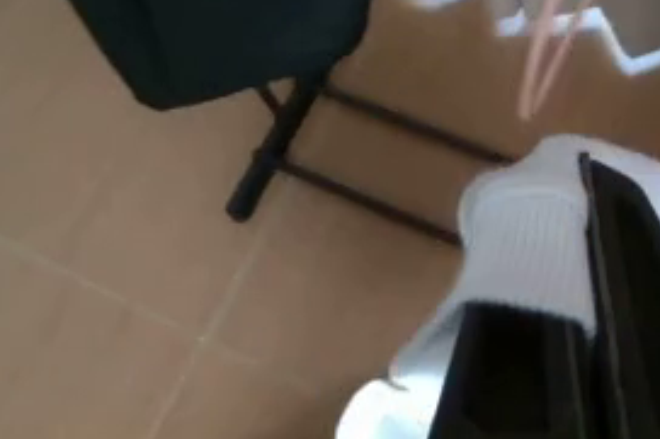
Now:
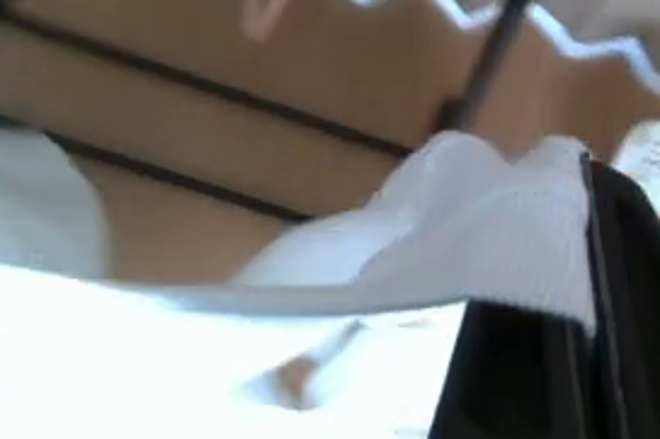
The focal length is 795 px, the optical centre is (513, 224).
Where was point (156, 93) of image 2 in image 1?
[442, 160]
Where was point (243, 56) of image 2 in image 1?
[519, 130]
